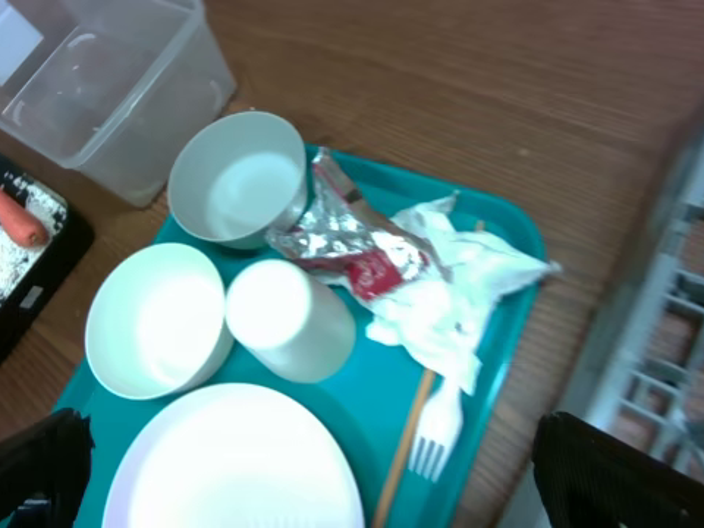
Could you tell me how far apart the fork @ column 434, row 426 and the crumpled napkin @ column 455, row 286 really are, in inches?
3.6 inches

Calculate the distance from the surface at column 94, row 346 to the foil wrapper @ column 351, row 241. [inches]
8.3 inches

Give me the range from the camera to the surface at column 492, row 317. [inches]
13.1 inches

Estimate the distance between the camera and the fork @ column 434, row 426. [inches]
12.2 inches

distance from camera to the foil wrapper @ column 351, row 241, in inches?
12.5 inches

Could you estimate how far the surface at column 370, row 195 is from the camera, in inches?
15.5 inches

